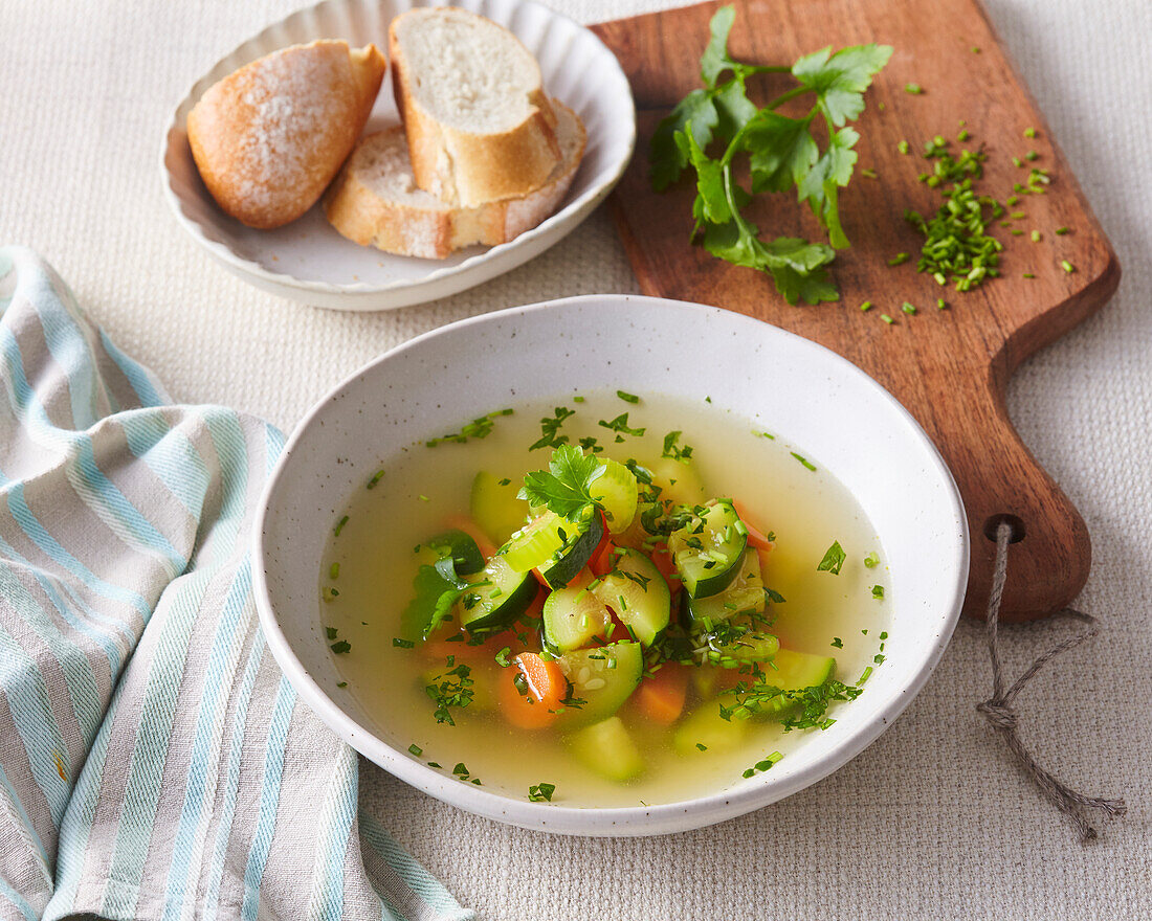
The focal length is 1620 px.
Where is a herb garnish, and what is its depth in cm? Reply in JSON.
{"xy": [563, 483], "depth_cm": 46.8}
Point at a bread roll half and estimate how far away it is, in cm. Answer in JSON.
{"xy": [427, 218], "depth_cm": 60.1}
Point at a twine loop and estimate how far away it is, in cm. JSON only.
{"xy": [1009, 697], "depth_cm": 49.3}
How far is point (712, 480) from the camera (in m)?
0.53
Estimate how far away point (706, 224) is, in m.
0.61
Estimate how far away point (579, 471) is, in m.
0.47
